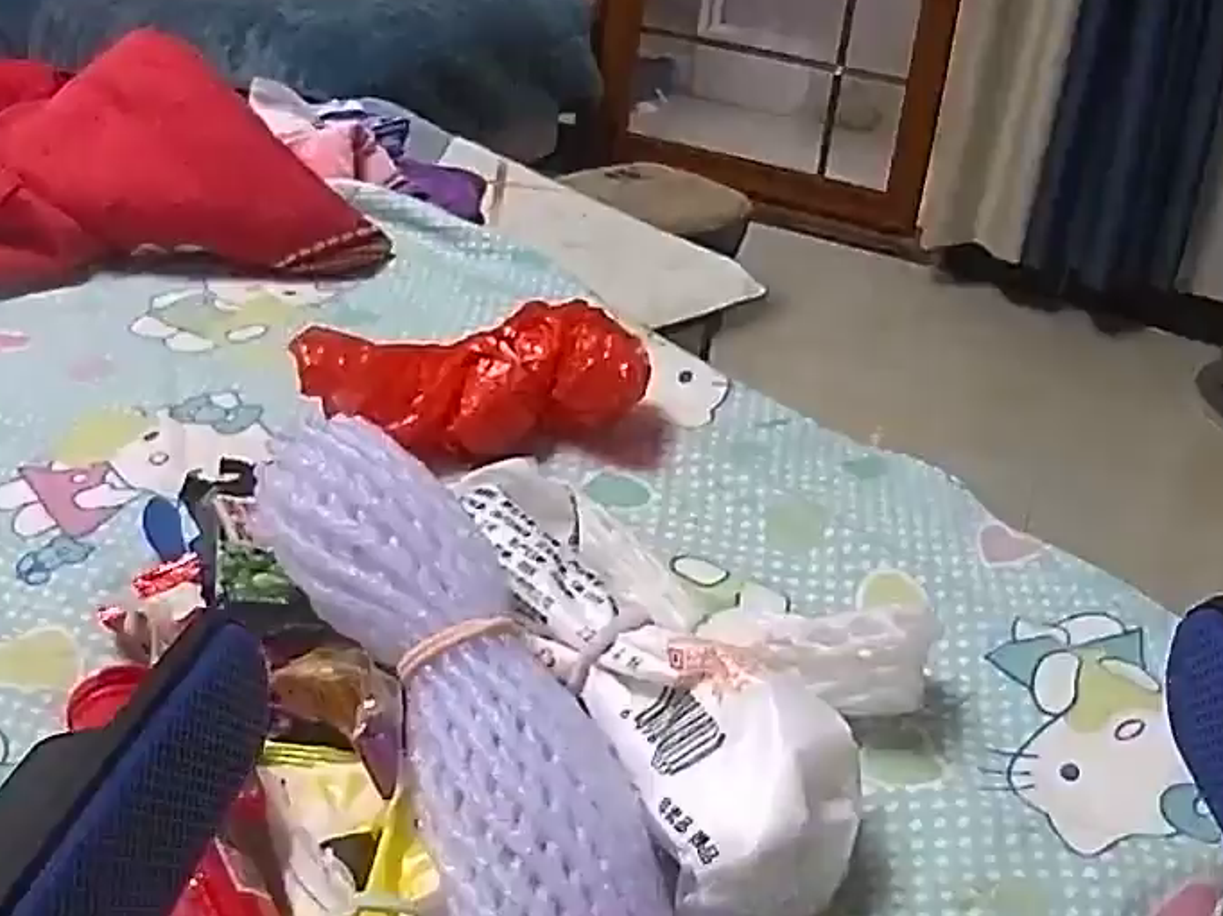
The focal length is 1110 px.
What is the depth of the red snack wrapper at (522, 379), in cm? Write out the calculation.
Real size ≈ 13.0 cm
Edge pixels: (320, 402), (648, 366)
Size in pixels = sqrt((648 - 320)^2 + (402 - 366)^2) = 330 px
Distance from the camera = focal length * real size / size in pixels = 1110 * 13.0 / 330 = 43.7 cm
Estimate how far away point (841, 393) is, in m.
1.773
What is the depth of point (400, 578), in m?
0.242
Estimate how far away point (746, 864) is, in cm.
21.5
